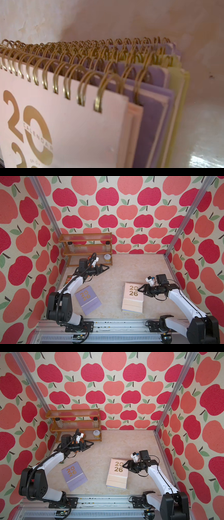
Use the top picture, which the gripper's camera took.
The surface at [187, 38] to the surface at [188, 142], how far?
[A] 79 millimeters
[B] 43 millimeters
A
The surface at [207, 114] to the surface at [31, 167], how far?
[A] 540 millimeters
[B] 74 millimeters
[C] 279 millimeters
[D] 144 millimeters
D
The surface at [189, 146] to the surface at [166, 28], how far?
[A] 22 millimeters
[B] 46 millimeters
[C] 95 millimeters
C
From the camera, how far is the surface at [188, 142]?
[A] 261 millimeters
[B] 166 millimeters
B
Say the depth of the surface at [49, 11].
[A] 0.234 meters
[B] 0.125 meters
A
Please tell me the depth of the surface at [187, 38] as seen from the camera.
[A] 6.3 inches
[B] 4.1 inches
A
